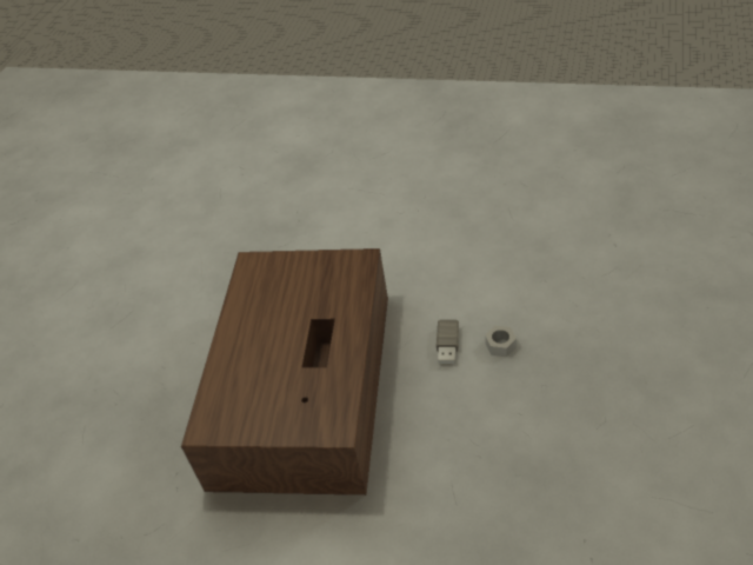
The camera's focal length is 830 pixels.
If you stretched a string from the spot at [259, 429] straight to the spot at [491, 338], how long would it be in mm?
approx. 180 mm

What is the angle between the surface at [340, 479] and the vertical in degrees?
approx. 0°

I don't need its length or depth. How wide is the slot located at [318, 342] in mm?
approx. 17 mm

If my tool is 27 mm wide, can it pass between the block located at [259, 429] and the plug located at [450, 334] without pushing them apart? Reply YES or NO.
YES

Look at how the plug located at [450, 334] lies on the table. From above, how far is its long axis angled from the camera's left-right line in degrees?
approx. 84°

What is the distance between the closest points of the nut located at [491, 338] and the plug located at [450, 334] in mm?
approx. 19 mm

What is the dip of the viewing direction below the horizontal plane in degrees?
approx. 45°

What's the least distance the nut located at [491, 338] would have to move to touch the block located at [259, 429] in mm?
approx. 74 mm

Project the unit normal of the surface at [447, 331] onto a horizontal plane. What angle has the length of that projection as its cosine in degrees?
approx. 90°

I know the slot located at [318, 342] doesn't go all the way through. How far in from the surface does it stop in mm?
approx. 25 mm

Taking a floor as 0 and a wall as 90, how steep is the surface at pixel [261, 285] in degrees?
approx. 0°

